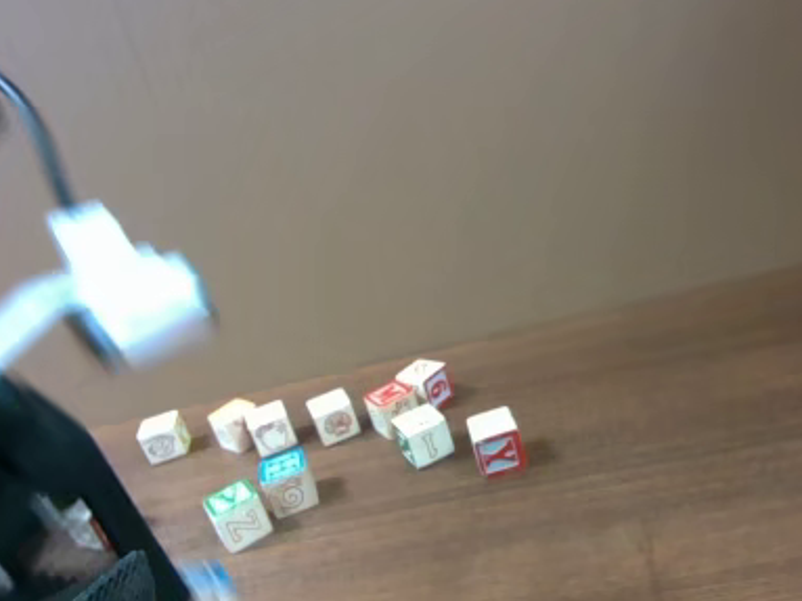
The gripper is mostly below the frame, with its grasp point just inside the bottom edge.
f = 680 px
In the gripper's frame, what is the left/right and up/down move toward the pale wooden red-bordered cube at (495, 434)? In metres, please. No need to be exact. In the gripper's frame, pointing the fingers straight at the pale wooden red-bordered cube at (495, 434) calls for a shift of 0.01 metres to the right and 0.16 metres down.
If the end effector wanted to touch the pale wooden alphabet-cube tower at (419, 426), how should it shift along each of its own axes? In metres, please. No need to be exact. Go 0.04 metres to the left, 0.17 metres down and 0.33 metres forward.
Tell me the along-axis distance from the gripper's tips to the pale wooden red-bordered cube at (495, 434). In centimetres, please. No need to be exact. The pale wooden red-bordered cube at (495, 434): 30 centimetres.
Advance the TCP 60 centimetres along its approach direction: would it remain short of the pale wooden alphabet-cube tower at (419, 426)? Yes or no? No
